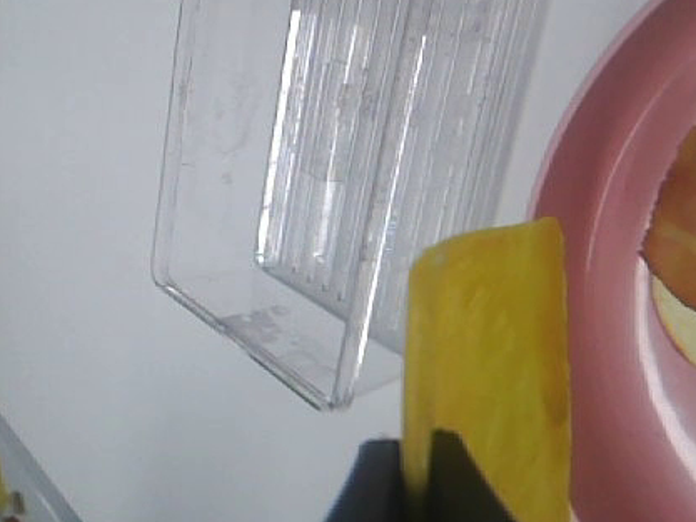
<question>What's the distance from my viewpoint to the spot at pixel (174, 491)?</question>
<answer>48.5 centimeters</answer>
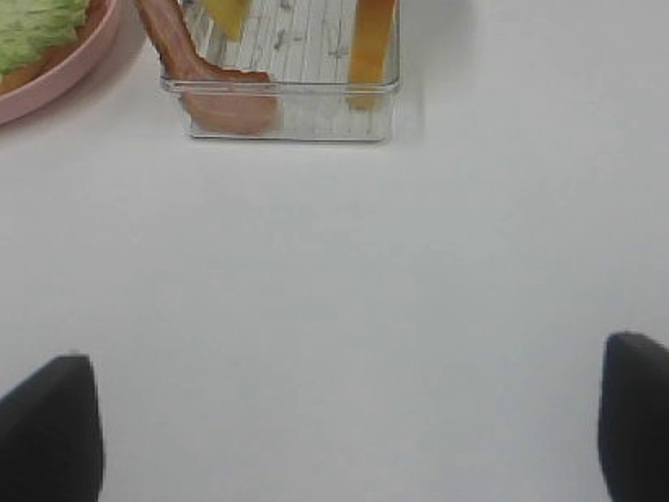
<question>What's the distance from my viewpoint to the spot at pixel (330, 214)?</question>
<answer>44.3 centimeters</answer>
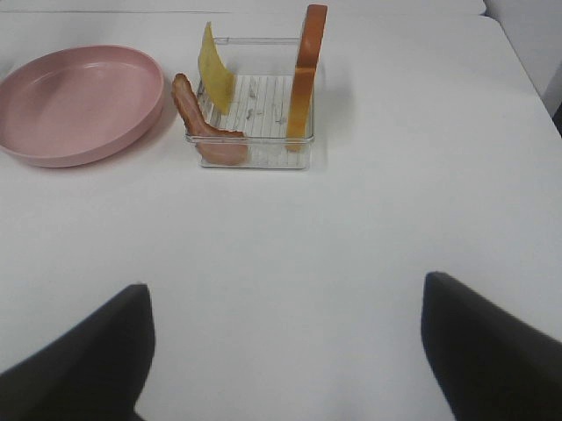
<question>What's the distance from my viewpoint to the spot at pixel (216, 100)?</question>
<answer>52.1 centimeters</answer>
